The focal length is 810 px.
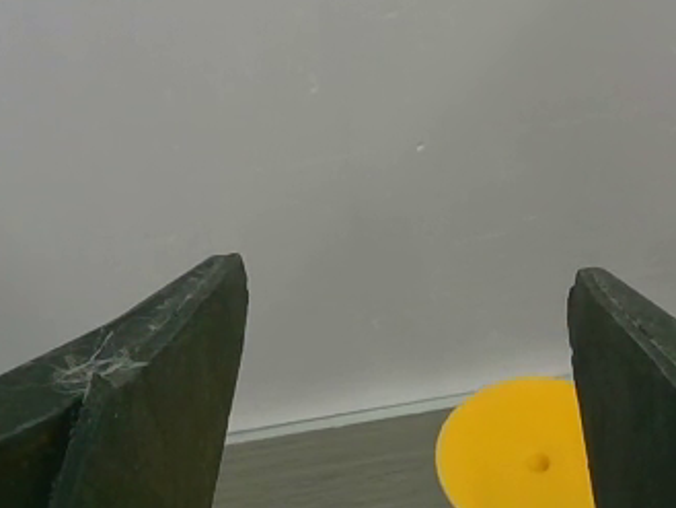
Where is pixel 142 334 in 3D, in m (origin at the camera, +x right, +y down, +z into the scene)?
(-0.025, 0.010, 0.109)

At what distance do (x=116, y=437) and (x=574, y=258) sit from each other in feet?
1.92

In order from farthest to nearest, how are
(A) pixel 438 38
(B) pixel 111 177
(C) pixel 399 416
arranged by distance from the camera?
(C) pixel 399 416 → (B) pixel 111 177 → (A) pixel 438 38

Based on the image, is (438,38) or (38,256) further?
(38,256)

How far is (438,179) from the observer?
0.59m

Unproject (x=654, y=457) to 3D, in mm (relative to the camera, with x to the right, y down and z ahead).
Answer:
(38, 25, 96)

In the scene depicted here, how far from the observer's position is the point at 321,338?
2.193 feet

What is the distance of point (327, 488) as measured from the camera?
0.64 metres

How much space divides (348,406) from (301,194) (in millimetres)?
210

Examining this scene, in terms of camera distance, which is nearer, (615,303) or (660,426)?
(660,426)

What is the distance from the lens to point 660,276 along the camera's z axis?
0.65 meters

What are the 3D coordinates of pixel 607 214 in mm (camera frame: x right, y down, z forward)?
(211, -30, 615)

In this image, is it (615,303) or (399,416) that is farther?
(399,416)

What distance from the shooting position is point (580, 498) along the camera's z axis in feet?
0.93

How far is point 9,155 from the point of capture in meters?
0.57

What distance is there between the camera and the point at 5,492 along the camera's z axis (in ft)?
0.22

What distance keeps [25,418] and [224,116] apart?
0.49 m

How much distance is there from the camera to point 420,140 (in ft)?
1.88

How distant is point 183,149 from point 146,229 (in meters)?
0.07

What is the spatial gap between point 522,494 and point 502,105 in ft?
1.10

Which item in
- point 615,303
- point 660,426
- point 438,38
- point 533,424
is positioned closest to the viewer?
point 660,426

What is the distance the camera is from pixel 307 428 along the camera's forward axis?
2.276 feet

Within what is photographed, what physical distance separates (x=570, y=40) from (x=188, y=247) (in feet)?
1.04
